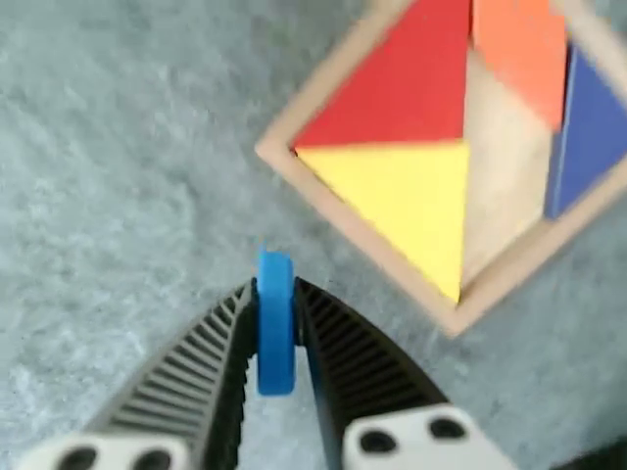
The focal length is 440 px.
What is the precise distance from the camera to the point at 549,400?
0.22 meters

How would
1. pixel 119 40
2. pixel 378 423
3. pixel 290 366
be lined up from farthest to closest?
pixel 119 40 > pixel 290 366 > pixel 378 423

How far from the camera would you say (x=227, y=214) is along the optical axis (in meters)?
0.19

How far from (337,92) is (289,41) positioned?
2.8 cm

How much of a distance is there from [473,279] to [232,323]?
5.05 inches

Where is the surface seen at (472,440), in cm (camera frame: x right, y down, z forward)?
(2.7, 3.3, 7.1)

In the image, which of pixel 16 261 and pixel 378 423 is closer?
pixel 378 423

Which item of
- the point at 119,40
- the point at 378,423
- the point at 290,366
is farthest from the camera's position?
the point at 119,40

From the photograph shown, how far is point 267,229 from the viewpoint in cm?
19.4

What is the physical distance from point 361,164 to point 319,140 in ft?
0.06

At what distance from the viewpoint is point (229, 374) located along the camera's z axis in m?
0.09

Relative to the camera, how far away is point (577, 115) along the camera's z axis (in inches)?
6.49

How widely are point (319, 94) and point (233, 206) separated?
0.06 m

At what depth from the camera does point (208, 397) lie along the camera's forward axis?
84 mm

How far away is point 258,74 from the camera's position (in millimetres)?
174

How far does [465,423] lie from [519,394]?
0.17 meters

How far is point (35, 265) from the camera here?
0.21 metres

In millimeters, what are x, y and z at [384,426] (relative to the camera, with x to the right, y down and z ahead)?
(13, 32, 74)

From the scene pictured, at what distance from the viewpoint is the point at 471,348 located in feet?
0.68

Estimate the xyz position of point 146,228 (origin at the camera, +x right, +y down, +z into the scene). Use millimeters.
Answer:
(-70, -2, 196)

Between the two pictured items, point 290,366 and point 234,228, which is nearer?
point 290,366

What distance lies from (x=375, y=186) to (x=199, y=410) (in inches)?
4.71
